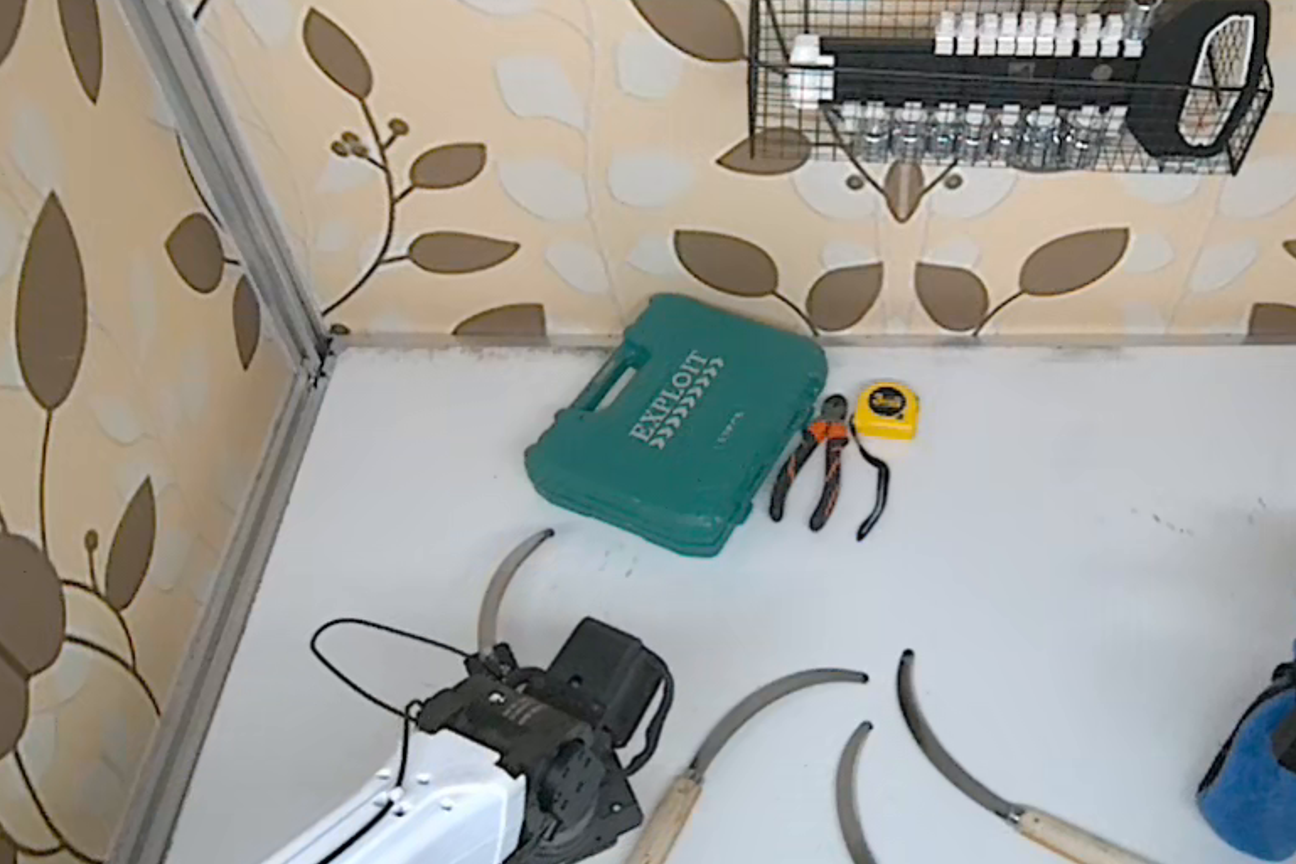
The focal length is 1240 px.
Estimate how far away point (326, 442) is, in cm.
117.1
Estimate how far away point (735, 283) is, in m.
1.212
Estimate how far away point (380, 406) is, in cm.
120.4
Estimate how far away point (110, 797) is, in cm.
97.9
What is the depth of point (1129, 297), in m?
1.209
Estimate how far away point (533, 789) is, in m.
0.600
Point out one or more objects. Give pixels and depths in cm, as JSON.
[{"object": "black socket bit holder", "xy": [1180, 73], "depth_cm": 85.0}, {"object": "yellow black tape measure", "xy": [888, 410], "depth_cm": 115.5}, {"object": "black red handled pliers", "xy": [831, 432], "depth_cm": 114.4}, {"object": "green plastic tool case", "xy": [690, 430], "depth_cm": 109.3}]
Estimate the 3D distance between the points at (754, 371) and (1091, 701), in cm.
42.7
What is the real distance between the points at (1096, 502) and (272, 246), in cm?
79.9
